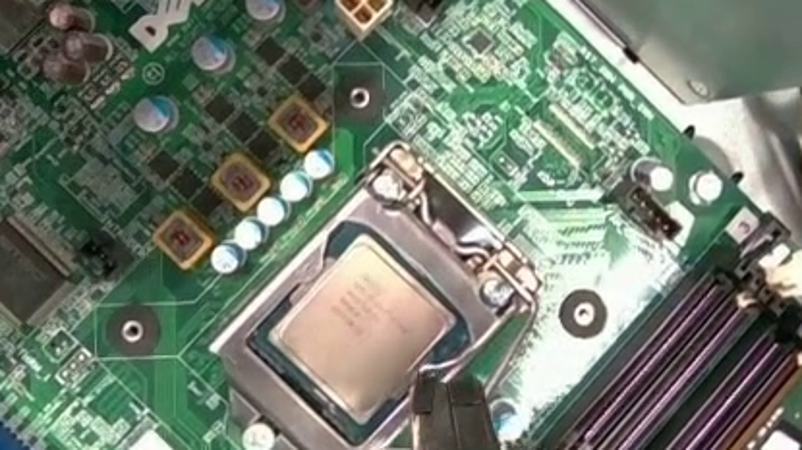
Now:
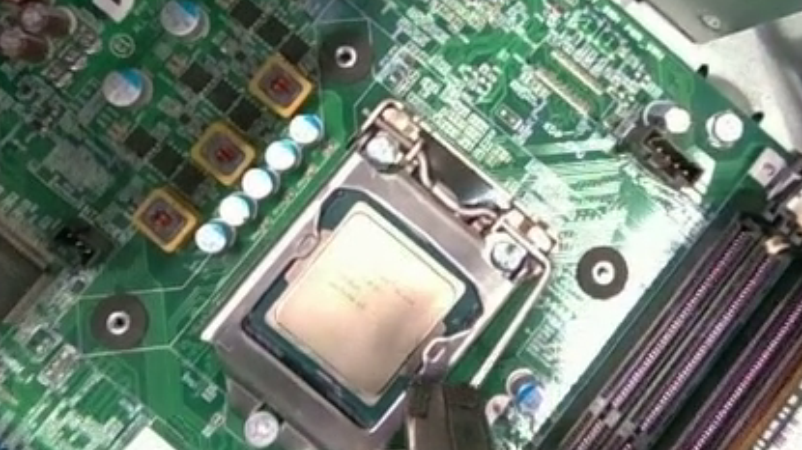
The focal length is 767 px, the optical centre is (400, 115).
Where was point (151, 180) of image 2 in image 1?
[172, 201]
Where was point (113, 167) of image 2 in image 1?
[137, 186]
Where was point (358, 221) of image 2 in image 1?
[361, 251]
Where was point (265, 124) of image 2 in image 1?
[281, 155]
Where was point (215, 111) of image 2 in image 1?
[235, 140]
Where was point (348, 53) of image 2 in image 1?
[362, 94]
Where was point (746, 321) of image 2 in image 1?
[713, 368]
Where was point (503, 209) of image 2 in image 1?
[496, 249]
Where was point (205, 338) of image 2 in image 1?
[213, 351]
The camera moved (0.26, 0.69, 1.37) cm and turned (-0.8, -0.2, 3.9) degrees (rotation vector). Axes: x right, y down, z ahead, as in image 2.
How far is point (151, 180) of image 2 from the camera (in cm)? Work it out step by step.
Match in image 1: (172, 201)
Lens distortion: small
Corrected for the turn = (172, 201) rotated by (0.8, 0.2, -3.9) degrees = (181, 205)
Parallax in x = 181 - 151 = 30 px
Pixels from centre = 181 - 400 = -219 px
Depth = (focal length * move right - pixels from centre * move ahead) / parallax = (767 * 0.26 - (-219) * 1.37) / 30 = (199.42 - (-300.03)) / 30 = 499.45 / 30 = 16.6 cm
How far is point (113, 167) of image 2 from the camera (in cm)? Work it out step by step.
Match in image 1: (137, 186)
Lens distortion: small
Corrected for the turn = (137, 186) rotated by (0.8, 0.2, -3.9) degrees = (145, 193)
Parallax in x = 145 - 113 = 32 px
Pixels from centre = 145 - 400 = -255 px
Depth = (focal length * move right - pixels from centre * move ahead) / parallax = (767 * 0.26 - (-255) * 1.37) / 32 = (199.42 - (-349.35)) / 32 = 548.77 / 32 = 17.1 cm
